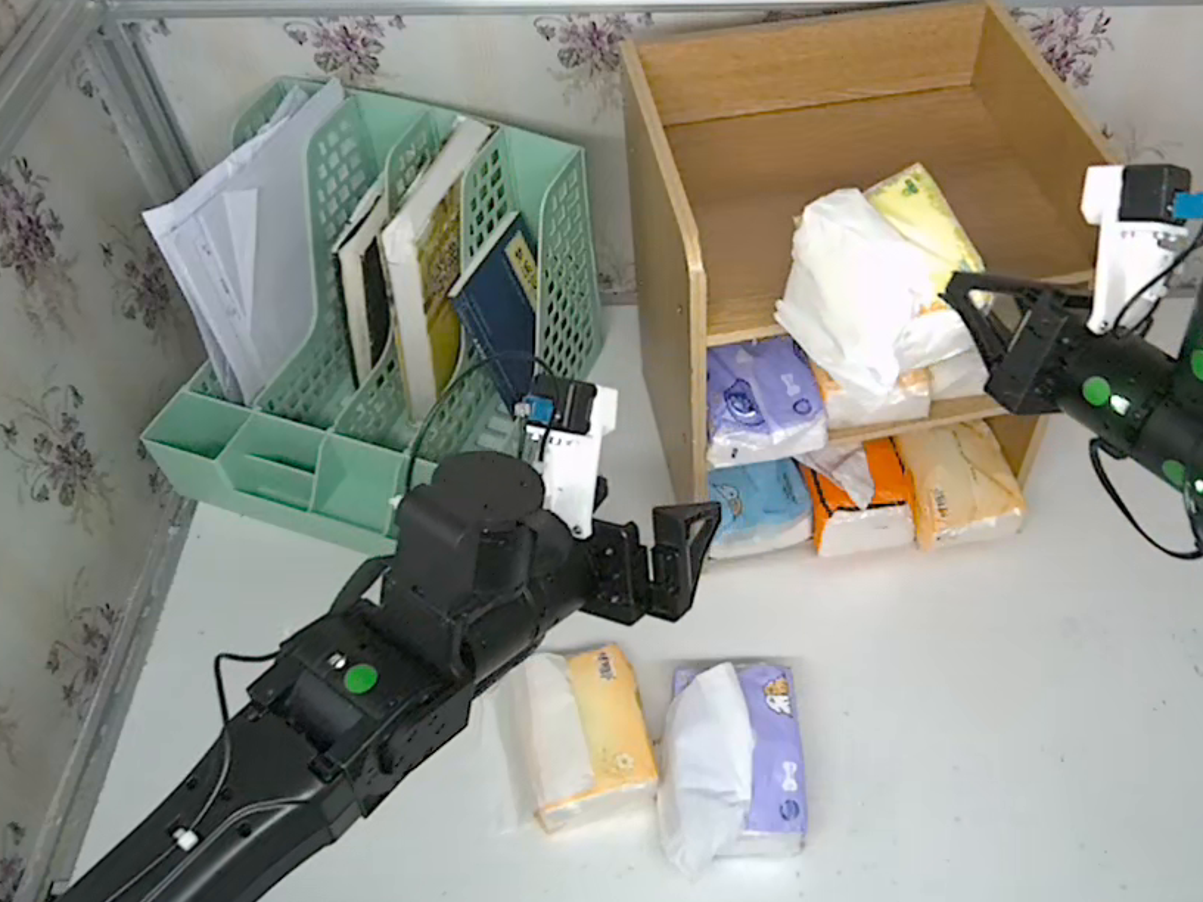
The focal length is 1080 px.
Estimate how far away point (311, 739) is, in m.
0.488
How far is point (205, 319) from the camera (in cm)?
94.0
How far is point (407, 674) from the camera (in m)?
0.519
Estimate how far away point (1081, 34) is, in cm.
104.2
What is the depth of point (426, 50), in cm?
103.9
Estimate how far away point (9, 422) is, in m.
0.886
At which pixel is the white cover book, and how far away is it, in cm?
(363, 255), 97.4 cm
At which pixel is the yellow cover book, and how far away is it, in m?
(423, 242), 0.918 m
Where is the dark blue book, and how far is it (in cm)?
(499, 298), 103.0 cm
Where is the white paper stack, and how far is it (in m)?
(242, 243), 0.931 m
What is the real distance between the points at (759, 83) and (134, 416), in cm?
65.8
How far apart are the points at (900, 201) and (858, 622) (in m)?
0.439
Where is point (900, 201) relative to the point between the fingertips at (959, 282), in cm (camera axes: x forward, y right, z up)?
3.2, -3.1, 5.6
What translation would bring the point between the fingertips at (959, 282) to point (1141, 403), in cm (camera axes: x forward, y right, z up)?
-10.1, 7.3, -7.4
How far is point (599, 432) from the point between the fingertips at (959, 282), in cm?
24.0
